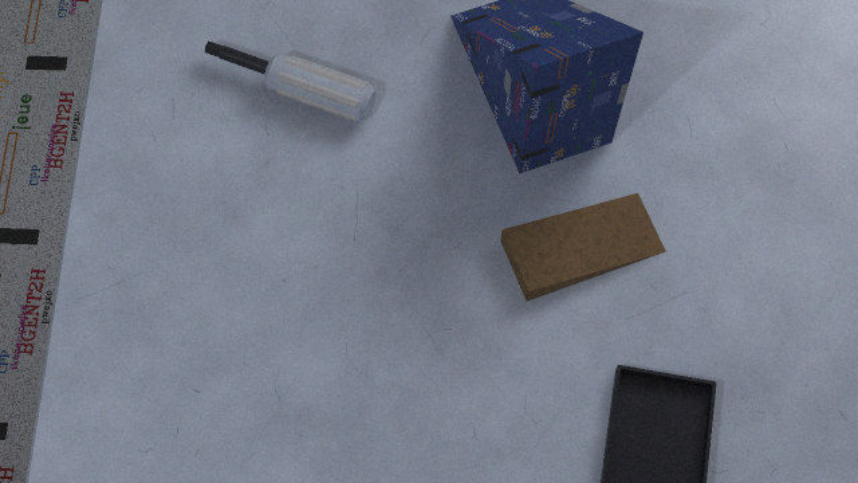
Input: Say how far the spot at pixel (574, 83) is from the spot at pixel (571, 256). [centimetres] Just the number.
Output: 10.7
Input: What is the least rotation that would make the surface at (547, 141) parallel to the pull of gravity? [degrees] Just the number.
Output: 0
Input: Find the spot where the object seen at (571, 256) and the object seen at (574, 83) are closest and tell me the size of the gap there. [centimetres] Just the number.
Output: 3.6
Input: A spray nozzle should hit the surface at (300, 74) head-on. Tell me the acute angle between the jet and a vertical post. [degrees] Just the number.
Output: 8
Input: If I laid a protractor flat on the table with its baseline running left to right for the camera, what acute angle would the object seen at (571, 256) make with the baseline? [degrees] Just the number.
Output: 21
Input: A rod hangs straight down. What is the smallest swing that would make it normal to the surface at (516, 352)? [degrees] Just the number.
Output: 0
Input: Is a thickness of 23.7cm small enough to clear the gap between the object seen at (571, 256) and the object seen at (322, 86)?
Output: No.
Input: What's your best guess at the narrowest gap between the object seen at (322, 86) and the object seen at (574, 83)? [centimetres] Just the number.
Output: 6.5
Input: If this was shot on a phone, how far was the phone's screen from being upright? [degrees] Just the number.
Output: 67
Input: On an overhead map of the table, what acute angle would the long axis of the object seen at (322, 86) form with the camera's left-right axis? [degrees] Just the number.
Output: 22
